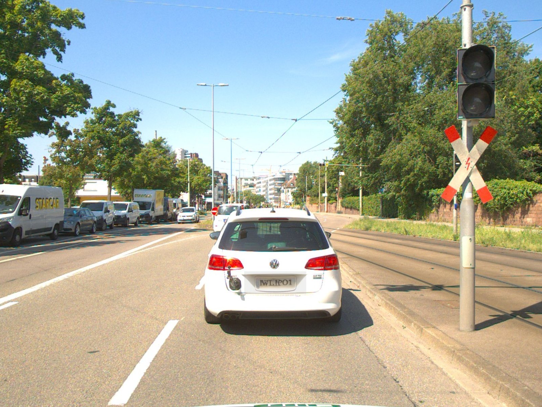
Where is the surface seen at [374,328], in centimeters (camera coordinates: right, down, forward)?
(131, 150, 691)

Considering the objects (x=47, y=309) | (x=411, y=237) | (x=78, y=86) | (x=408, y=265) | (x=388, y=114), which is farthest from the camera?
(x=388, y=114)

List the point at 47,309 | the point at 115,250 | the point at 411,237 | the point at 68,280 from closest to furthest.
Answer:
the point at 47,309, the point at 68,280, the point at 115,250, the point at 411,237

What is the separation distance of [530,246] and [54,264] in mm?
13892

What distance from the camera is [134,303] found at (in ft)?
28.8

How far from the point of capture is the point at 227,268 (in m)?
6.07

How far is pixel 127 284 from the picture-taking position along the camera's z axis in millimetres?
10763

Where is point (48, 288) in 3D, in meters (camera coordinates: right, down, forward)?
(-4.19, 1.52, 10.26)

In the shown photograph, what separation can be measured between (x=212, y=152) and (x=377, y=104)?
52.4 feet

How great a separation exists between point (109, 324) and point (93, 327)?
210 millimetres

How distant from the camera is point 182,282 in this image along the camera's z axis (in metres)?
11.2

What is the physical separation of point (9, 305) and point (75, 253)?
10.5m

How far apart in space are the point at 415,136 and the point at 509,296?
3926 centimetres

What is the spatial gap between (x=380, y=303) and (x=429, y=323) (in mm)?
1969

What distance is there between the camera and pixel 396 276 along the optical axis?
11.0 m

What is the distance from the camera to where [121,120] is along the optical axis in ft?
161

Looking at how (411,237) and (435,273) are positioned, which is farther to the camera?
(411,237)

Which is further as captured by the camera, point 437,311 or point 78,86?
point 78,86

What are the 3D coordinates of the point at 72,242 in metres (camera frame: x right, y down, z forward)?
(-9.29, 1.73, 25.57)

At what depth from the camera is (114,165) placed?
155 feet

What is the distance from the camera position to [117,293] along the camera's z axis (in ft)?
31.7

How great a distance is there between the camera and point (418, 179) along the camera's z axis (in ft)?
146

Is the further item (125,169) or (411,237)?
(125,169)
